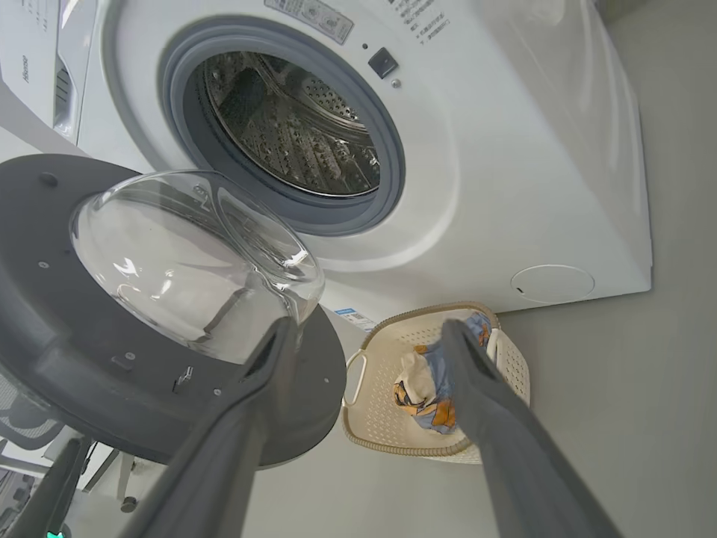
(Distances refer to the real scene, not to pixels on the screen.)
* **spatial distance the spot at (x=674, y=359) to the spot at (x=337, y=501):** 22.8 in
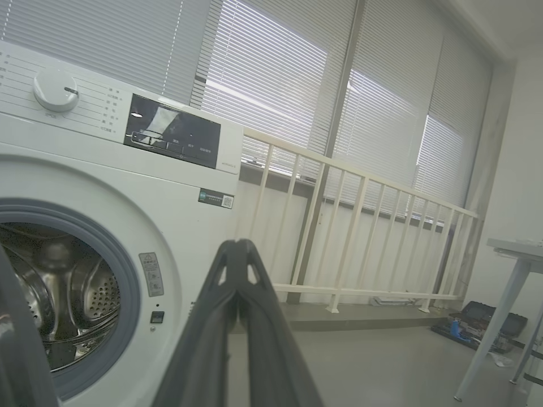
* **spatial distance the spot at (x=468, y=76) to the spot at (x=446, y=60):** 12.9 in
